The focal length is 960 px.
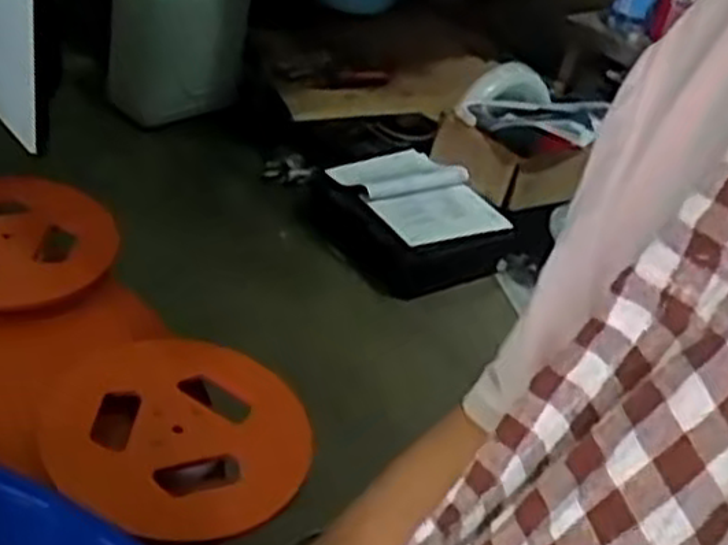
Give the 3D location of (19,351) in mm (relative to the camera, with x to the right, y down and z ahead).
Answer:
(-372, 85, 1009)

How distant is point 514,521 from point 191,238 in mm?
1782

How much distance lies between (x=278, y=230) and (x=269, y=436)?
108.8 centimetres

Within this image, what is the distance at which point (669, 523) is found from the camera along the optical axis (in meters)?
0.179

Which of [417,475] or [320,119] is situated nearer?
[417,475]

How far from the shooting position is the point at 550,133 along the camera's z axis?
6.913 ft

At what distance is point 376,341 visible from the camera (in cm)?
188.2

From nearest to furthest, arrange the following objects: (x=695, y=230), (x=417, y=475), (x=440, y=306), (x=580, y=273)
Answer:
(x=695, y=230)
(x=580, y=273)
(x=417, y=475)
(x=440, y=306)

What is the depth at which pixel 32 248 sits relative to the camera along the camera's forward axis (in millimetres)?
1124

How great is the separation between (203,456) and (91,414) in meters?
0.139

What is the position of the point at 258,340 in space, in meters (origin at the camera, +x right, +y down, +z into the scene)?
(-0.202, 0.130, 1.823)

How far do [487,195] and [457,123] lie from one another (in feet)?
0.579

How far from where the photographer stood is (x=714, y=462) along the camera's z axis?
179 mm

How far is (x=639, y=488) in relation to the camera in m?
0.184

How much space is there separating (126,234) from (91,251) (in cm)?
72.0

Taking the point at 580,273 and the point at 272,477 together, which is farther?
the point at 272,477

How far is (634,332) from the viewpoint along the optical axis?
0.207 m

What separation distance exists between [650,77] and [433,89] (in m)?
1.962

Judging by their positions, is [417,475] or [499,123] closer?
[417,475]

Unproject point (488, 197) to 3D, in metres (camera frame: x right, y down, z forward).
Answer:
(0.261, -0.157, 2.056)

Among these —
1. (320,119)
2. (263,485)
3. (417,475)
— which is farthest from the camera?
(320,119)

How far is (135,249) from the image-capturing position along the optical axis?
1.809 metres

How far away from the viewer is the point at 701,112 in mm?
244
